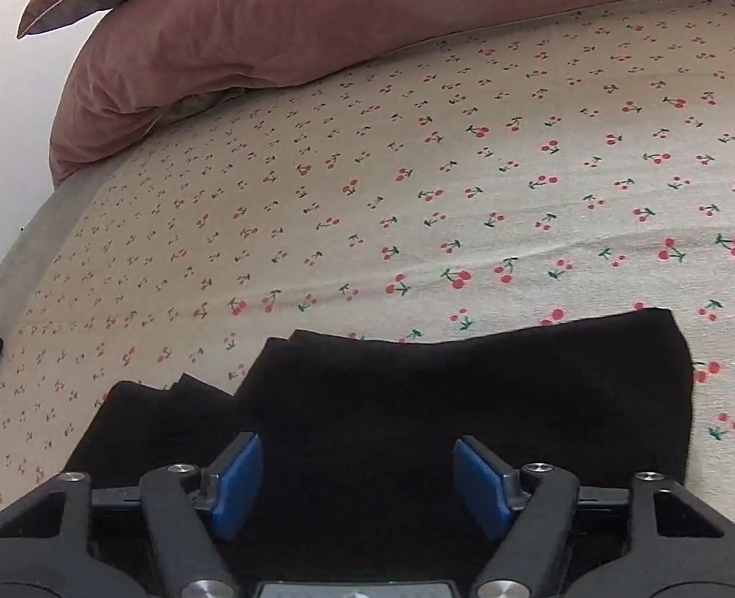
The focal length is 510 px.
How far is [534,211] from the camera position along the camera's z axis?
28.8 centimetres

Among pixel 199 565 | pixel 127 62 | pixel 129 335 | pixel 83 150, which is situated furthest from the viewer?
pixel 83 150

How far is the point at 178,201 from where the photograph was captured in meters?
0.501

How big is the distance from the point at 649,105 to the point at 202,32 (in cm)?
49.4

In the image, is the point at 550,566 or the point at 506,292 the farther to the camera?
the point at 506,292

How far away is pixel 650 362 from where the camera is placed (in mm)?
167

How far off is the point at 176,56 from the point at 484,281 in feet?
1.689

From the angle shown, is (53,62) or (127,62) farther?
(53,62)

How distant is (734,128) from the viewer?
10.25 inches

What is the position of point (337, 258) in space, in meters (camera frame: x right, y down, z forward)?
(-0.020, -0.027, 0.336)

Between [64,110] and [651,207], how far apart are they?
2.815ft

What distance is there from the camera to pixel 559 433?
0.167 m

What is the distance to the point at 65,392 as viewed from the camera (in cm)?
37.8

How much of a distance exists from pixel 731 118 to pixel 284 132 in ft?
1.337

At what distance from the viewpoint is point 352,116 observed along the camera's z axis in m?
0.457

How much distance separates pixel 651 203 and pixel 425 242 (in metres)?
0.139

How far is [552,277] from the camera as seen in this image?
0.830 feet

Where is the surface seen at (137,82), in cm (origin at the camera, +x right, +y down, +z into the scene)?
(-31.3, -30.0, 59.8)

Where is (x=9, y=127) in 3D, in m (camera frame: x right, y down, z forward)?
(-1.023, -0.506, 1.128)

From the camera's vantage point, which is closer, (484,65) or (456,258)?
(456,258)

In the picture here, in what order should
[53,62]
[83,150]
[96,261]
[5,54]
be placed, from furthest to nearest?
1. [53,62]
2. [5,54]
3. [83,150]
4. [96,261]

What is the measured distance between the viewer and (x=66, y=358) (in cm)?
41.2

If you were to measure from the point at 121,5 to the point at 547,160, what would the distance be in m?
0.750
